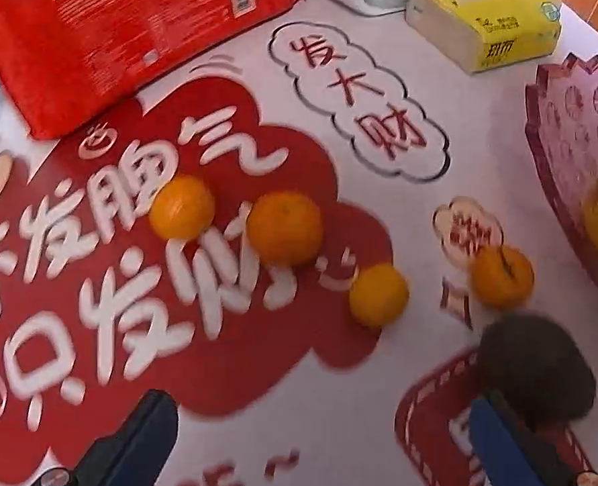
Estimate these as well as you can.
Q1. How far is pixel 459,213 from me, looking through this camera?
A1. 270 mm

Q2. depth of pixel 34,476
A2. 191 mm

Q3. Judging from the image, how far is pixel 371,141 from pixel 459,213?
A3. 84 mm

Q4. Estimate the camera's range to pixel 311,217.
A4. 235 mm

